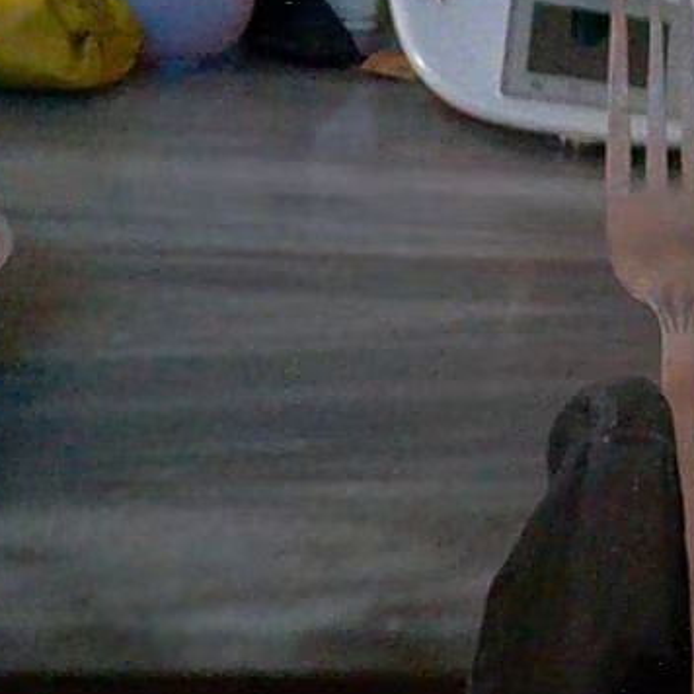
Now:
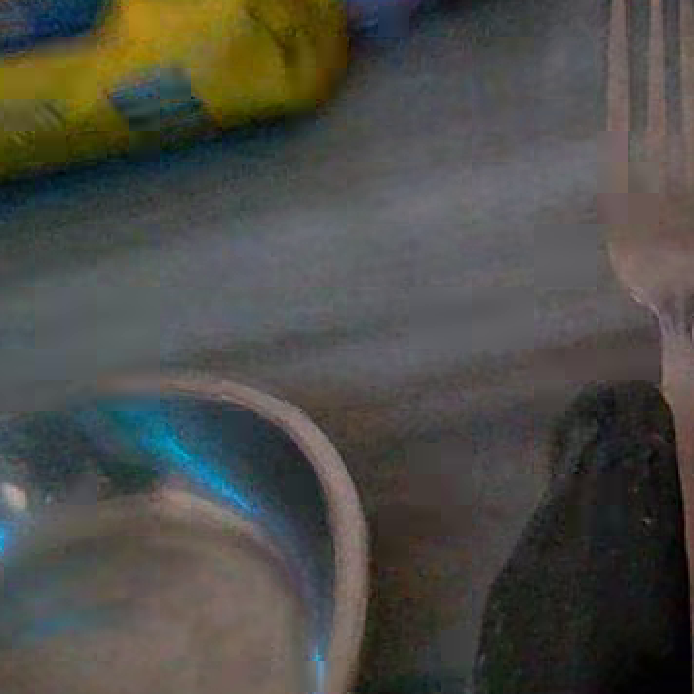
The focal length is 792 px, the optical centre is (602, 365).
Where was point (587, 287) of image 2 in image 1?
[249, 228]
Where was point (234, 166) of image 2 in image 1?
out of view
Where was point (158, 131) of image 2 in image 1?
out of view
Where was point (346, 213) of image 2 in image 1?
[86, 158]
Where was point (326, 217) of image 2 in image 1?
[69, 157]
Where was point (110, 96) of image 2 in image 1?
out of view
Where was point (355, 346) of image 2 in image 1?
[60, 223]
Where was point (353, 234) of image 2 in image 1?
[87, 170]
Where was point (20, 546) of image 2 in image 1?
out of view
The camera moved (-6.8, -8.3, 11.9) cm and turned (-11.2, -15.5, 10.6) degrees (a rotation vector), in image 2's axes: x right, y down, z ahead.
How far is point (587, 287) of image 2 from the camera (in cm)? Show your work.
In image 1: (249, 228)
Lens distortion: small
Corrected for the turn = (249, 228) rotated by (11.2, 15.5, -10.6) degrees = (441, 127)
Parallax in y = 127 - 287 = -160 px
Pixels from centre = 127 - 365 = -238 px
Depth = (focal length * move down - pixels from centre * move ahead) / parallax = (792 * (-8.3) - (-238) * 11.9) / (-160) = (-6573.6 - (-2832.2)) / (-160) = -3741.4 / (-160) = 23.4 cm
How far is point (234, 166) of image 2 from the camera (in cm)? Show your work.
In image 1: out of view, so can't triangulate
Depth ~ 34.1 cm
